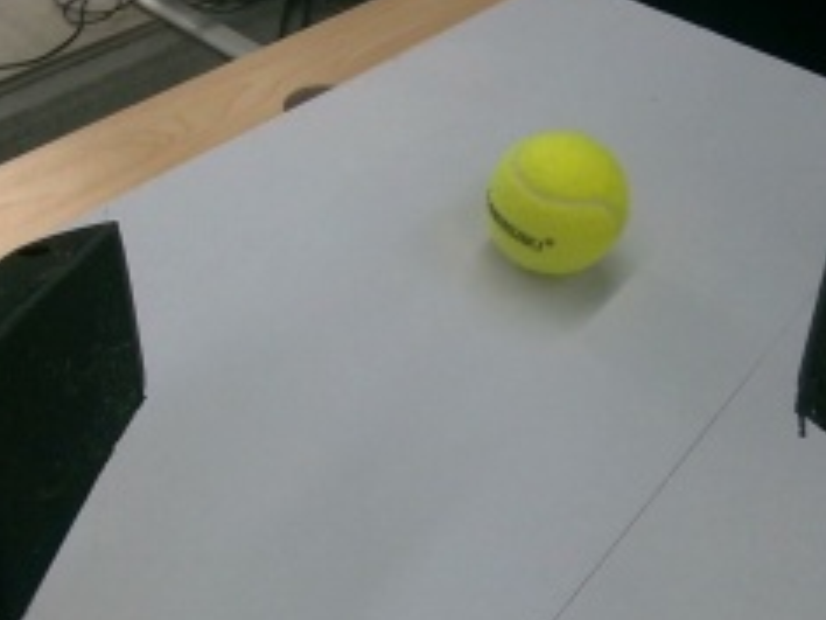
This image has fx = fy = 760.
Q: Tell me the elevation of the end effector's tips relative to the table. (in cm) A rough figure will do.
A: 18 centimeters
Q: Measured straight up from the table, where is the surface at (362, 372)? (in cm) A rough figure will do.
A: 0 centimeters
